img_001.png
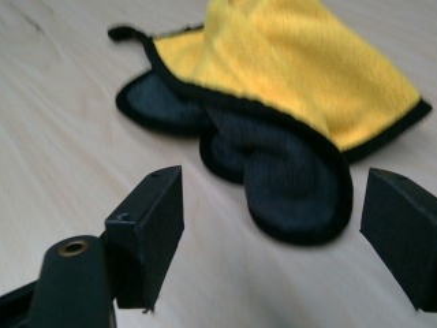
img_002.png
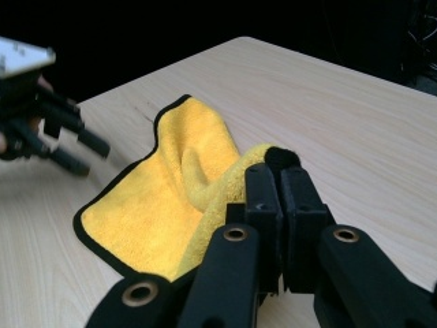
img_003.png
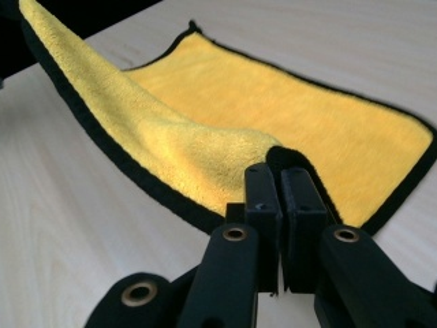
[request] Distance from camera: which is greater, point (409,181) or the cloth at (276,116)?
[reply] The cloth at (276,116)
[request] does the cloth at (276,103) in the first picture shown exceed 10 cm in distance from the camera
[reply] Yes
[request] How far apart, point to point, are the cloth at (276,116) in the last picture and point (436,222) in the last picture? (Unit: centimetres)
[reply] 15.8 cm
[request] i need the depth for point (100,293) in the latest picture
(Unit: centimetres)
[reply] 21.5 cm
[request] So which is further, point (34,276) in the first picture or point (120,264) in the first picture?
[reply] Point (34,276) in the first picture
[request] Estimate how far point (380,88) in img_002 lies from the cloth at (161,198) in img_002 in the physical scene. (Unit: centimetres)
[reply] 37.8 cm
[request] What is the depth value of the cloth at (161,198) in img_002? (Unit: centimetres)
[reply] 36.1 cm
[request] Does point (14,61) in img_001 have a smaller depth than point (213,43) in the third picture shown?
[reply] Yes
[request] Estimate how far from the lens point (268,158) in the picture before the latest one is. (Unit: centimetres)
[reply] 11.9 cm
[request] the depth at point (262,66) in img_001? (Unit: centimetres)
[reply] 19.6 cm
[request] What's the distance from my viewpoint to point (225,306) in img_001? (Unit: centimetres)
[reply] 14.7 cm
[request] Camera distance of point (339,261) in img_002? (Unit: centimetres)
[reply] 5.9 cm
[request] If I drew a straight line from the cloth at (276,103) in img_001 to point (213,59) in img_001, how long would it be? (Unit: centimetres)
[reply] 6.4 cm
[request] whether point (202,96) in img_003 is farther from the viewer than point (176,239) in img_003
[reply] Yes
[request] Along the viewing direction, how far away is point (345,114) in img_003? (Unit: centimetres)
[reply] 26.3 cm
